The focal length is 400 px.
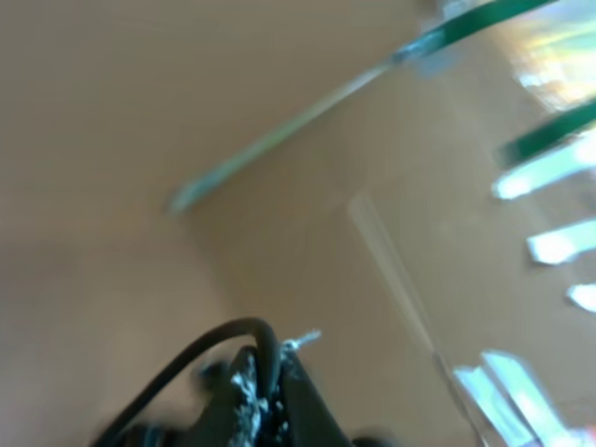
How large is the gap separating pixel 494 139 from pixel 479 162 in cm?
4.9

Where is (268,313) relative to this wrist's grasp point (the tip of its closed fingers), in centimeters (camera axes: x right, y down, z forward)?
(-6.8, 19.4, 92.4)

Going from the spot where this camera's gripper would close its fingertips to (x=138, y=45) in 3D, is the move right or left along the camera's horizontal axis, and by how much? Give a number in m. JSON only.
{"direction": "left", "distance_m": 0.200}

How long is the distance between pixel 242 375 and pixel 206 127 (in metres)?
0.770

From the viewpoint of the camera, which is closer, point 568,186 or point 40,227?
point 40,227

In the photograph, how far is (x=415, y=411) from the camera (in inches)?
34.45

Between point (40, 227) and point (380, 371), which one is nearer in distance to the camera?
point (40, 227)

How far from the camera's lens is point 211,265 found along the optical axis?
107.7 centimetres

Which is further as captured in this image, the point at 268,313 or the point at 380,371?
the point at 268,313

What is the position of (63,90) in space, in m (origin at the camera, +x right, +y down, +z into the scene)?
(-0.313, -0.179, 0.518)

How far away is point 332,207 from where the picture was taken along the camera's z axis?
93.7 cm

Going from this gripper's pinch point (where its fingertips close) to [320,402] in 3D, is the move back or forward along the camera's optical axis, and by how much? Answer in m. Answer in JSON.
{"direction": "back", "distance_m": 0.028}

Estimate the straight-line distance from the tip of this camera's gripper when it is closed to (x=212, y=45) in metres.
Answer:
0.576

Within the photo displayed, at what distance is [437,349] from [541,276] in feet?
0.804

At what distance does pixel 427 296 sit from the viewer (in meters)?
0.859

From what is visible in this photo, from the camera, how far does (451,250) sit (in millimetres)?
841

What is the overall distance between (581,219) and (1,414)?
0.982 metres

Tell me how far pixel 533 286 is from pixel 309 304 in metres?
0.463

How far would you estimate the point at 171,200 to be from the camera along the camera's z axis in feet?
3.516

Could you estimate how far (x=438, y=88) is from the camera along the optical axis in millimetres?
842

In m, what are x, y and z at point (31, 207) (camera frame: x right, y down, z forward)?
(-0.492, -0.029, 0.712)

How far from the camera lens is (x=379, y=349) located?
2.966 ft

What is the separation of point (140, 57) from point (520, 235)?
73.1 centimetres

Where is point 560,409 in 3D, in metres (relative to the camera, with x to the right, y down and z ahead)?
(0.486, 0.345, 0.771)

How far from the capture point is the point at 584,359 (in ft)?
2.484

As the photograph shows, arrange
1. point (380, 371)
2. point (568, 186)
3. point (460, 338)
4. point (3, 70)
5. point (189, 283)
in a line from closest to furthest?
point (3, 70) → point (568, 186) → point (460, 338) → point (380, 371) → point (189, 283)

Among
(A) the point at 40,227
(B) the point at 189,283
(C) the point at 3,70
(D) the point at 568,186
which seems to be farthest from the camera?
(B) the point at 189,283
